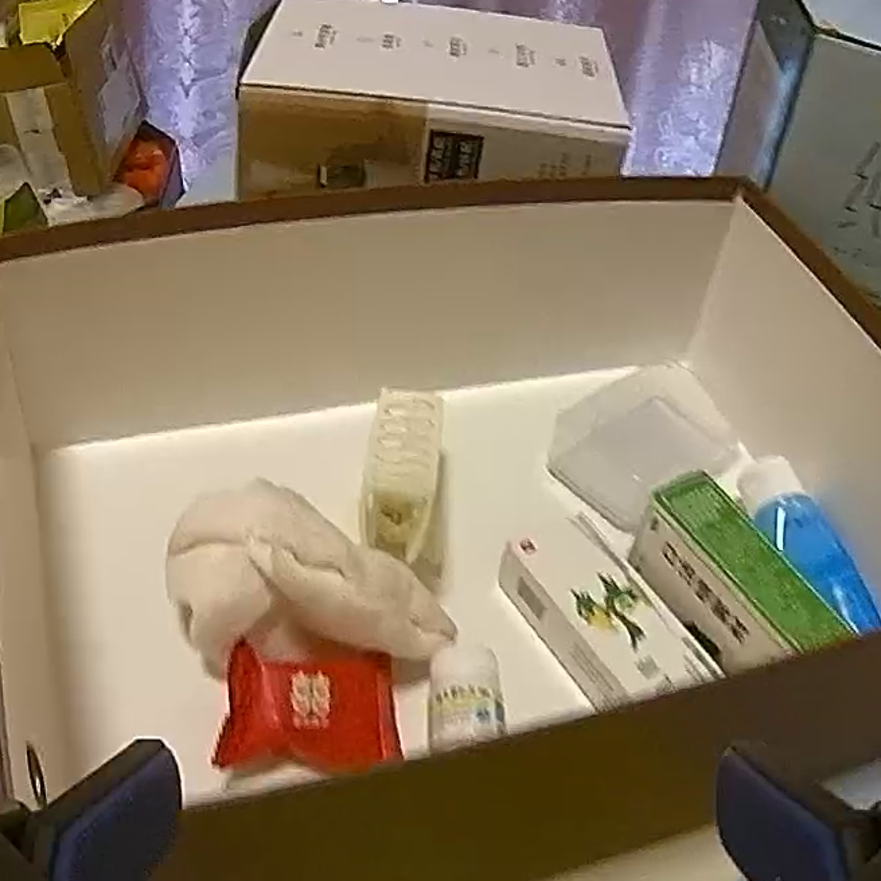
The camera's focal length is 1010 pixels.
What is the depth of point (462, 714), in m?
0.340
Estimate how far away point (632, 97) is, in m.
1.370
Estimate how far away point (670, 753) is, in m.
0.273
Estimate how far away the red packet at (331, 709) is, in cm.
35.5
